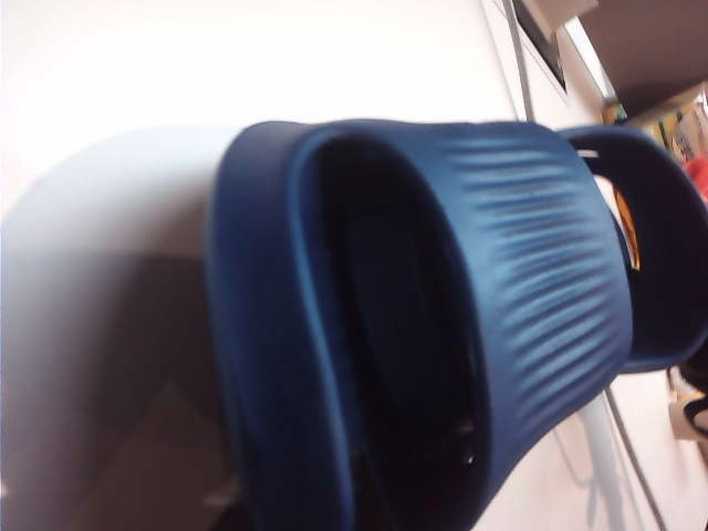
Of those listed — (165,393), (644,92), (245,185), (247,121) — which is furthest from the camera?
(644,92)

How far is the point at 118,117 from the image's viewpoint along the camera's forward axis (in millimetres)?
121

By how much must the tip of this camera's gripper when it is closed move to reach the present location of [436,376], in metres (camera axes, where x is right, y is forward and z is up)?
(0.026, 0.019, 0.013)

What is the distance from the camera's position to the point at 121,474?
105mm

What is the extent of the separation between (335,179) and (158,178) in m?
0.05

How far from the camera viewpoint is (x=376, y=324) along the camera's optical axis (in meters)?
0.12

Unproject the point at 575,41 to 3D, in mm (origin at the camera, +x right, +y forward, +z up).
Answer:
(322, 765, 342)

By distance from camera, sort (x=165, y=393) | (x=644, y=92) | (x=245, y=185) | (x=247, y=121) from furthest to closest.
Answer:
(x=644, y=92)
(x=247, y=121)
(x=165, y=393)
(x=245, y=185)

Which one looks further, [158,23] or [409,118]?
[409,118]

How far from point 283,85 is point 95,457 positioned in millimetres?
128

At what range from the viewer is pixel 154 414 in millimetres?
114

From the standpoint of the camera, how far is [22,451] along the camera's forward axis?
9.2cm

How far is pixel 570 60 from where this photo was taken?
2.229 feet

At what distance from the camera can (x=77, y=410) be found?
0.10 metres

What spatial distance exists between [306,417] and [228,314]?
22mm

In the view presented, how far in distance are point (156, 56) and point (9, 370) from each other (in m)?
0.09

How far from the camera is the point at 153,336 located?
11.7 centimetres

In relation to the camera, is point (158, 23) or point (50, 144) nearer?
point (50, 144)

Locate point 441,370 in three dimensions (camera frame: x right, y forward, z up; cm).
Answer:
(1.8, 11.4, -2.3)

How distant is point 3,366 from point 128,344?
0.079ft

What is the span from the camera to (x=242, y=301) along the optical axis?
0.289 ft

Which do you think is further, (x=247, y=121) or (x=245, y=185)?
(x=247, y=121)

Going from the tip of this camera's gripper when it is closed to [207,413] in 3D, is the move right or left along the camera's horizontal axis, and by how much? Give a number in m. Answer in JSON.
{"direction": "left", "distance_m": 0.029}

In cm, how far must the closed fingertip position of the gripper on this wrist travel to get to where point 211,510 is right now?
4.1

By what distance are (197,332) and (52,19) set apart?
78 millimetres

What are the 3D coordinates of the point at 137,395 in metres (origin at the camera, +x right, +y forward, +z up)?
(-0.050, 0.112, -0.028)
